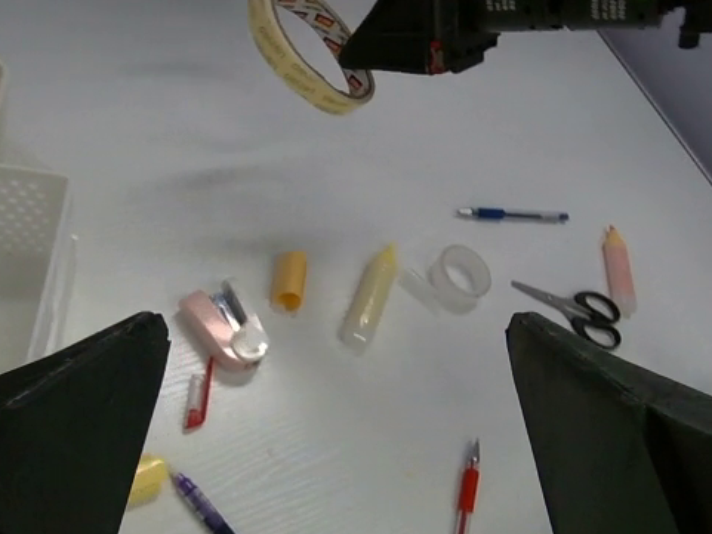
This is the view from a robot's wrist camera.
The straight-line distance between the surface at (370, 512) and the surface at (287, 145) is 307 millimetres.
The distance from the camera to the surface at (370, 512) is 386 millimetres.
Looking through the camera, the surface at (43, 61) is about 461 millimetres away.
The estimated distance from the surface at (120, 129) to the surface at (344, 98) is 202 millimetres.
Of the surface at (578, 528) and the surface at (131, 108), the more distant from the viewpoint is the surface at (131, 108).
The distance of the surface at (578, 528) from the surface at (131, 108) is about 463 millimetres.
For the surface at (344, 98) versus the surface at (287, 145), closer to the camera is the surface at (344, 98).
